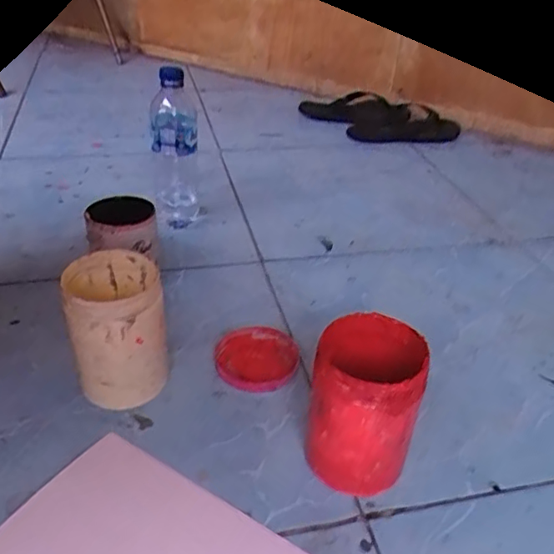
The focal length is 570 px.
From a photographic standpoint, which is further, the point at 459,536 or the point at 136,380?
the point at 136,380

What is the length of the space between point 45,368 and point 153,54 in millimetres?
1186

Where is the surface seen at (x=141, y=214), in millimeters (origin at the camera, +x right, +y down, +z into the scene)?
(-166, -76, 694)

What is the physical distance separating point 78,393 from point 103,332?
0.108 meters

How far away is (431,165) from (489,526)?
823mm

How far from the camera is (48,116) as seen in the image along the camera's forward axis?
121.1 cm

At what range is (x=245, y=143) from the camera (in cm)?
115.4

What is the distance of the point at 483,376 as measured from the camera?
25.41 inches

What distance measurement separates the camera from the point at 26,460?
0.505 m

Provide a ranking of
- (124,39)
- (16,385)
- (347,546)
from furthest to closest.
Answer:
(124,39) > (16,385) > (347,546)

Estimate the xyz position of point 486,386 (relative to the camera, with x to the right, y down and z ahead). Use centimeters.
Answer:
(23.3, 12.2, 63.0)

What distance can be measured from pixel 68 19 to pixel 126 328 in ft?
4.712

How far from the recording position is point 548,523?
0.458 meters

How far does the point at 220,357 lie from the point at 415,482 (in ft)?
0.785

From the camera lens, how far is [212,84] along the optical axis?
136.1 cm

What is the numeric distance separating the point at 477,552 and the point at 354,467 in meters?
0.113

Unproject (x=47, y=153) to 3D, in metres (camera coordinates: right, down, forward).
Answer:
(-0.433, -0.233, 1.073)

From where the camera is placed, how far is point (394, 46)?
4.328 ft

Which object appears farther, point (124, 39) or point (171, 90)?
point (124, 39)

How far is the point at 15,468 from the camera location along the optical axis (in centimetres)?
50.0

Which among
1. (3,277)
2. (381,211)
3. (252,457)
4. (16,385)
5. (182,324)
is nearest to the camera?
(252,457)

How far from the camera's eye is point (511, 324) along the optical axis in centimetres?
71.7

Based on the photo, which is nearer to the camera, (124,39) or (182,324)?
(182,324)
